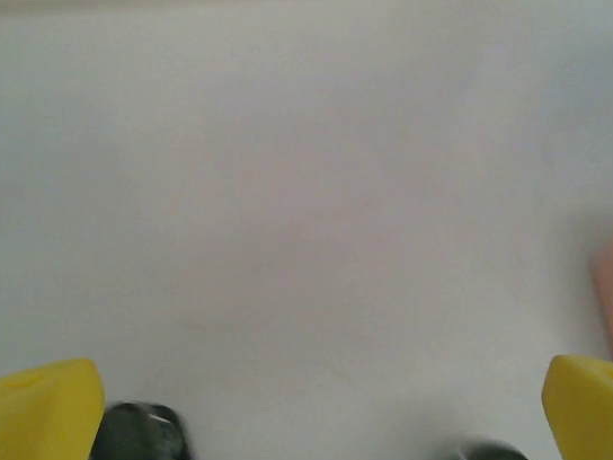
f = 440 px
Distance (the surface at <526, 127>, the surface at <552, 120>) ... 0.03m
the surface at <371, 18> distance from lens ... 0.45m
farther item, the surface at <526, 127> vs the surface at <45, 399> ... the surface at <526, 127>
